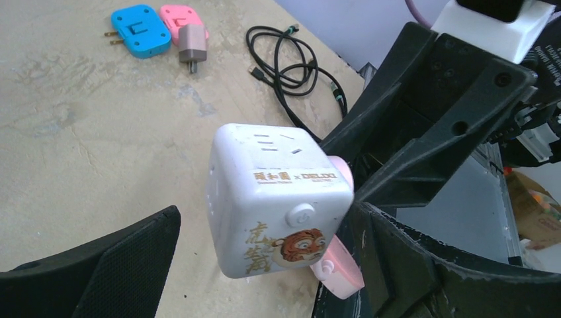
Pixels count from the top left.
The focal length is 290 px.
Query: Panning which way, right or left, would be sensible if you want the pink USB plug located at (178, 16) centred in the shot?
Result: left
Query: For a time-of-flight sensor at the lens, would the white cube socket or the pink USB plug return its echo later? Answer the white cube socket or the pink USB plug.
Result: the pink USB plug
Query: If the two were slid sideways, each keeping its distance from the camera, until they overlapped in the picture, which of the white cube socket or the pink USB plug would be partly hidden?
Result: the pink USB plug
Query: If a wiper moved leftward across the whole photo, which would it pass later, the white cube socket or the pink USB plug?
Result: the pink USB plug
